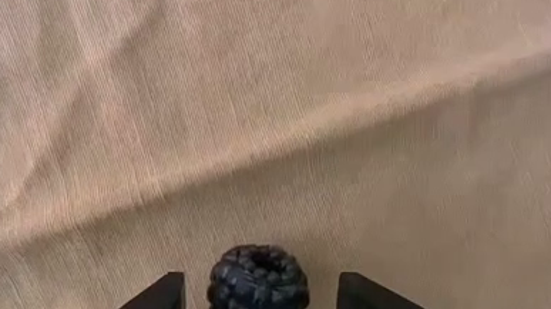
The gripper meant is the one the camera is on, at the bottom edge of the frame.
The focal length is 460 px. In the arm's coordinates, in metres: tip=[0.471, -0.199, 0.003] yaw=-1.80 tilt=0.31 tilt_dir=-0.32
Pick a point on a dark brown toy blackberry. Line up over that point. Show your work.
Dark brown toy blackberry: at (256, 302)
Where the gripper would land: (270, 296)
Gap right in the image ≈ -0.004 m
Gap up in the image ≈ 0.001 m
Image right, in the arm's axes = (cos(yaw), sin(yaw)) = (cos(-1.80), sin(-1.80)) = (-0.227, -0.974)
Image up, in the arm's axes = (-sin(yaw), cos(yaw)) = (0.974, -0.227)
Move = gap right × image right + gap up × image up = -0.004 × (-0.227, -0.974) + 0.001 × (0.974, -0.227) = (0.002, 0.004) m
Target = tip + move = (0.471, -0.199) + (0.002, 0.004) = (0.473, -0.195) m
Distance to move = √(0.002² + 0.004²) = 0.004 m
Lined up before the move (within 0.02 m)? 0.004 < 0.02, so yes
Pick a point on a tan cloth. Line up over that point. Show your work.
Tan cloth: at (198, 98)
Where the gripper would land: (270, 296)
Gap right in the image ≈ -0.016 m
Gap up in the image ≈ 0.048 m
Image right, in the arm's axes = (cos(yaw), sin(yaw)) = (cos(-1.80), sin(-1.80)) = (-0.227, -0.974)
Image up, in the arm's axes = (-sin(yaw), cos(yaw)) = (0.974, -0.227)
Move = gap right × image right + gap up × image up = -0.016 × (-0.227, -0.974) + 0.048 × (0.974, -0.227) = (0.050, 0.005) m
Target = tip + move = (0.471, -0.199) + (0.050, 0.005) = (0.521, -0.194) m
Distance to move = √(0.050² + 0.005²) = 0.050 m
Lined up before the move (within 0.02 m)? 0.050 ≥ 0.02, so no
